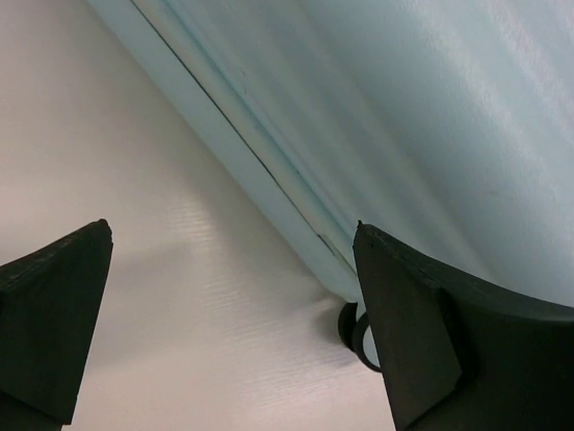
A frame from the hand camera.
- Tell me if the fingertips are on the left or right side of the luggage shell at (x=416, y=87) as seen in the image.
- left
- Is the wheel at (x=356, y=332) currently positioned right of the claw? Return a boolean.
- true
- In the image, is the luggage shell at (x=416, y=87) down or up with respect to the wheel at (x=356, y=332)?
- up
